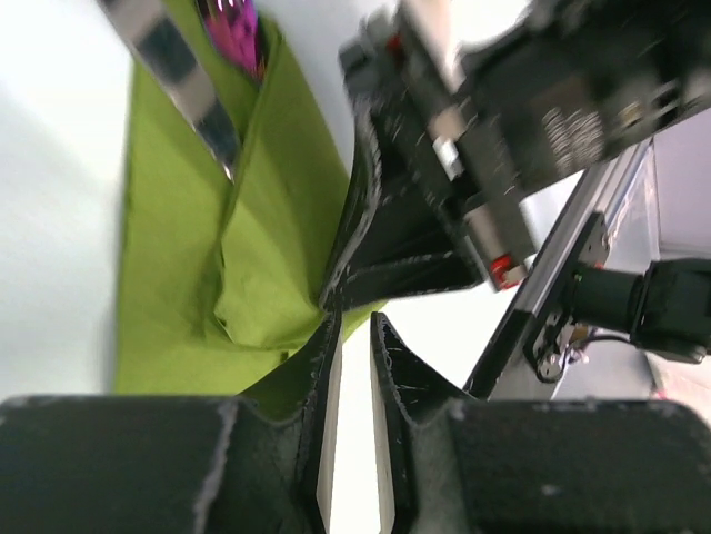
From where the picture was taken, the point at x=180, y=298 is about 7 inches away.
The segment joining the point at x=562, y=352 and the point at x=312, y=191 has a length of 14 inches.
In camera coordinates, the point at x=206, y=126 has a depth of 7 inches.
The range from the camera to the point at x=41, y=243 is 6 inches.
